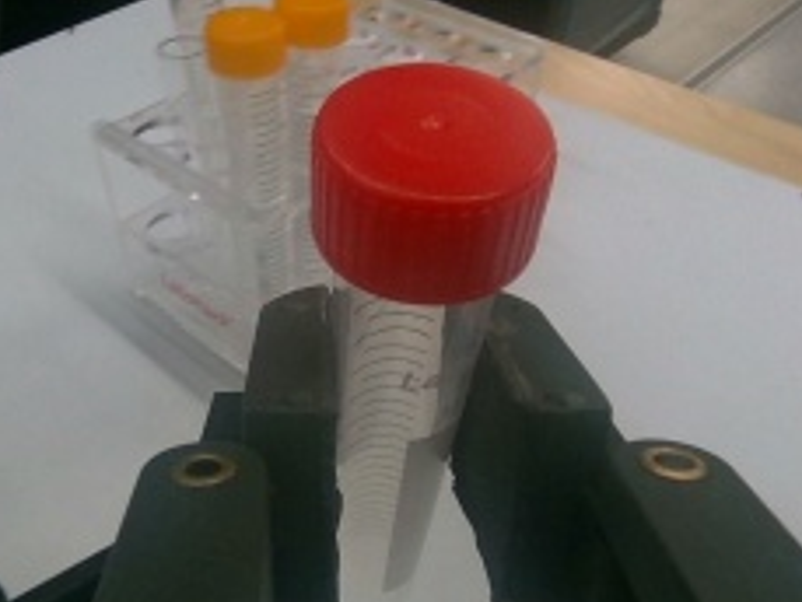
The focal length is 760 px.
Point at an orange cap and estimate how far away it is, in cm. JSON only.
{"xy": [309, 1], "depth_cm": 20.4}
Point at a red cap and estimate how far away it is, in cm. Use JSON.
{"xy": [436, 141], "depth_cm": 5.6}
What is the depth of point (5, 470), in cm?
24.5
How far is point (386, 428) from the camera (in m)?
0.08
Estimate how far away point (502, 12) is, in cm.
141.1
